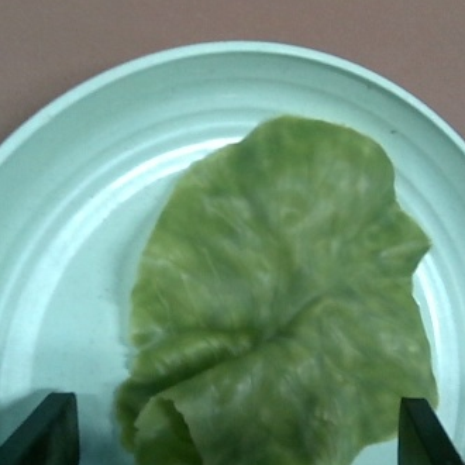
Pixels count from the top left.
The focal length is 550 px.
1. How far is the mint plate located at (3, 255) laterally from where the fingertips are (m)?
0.059 m to the left.
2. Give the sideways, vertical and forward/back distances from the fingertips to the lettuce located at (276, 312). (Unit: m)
0.011 m to the right; 0.034 m up; 0.002 m forward.
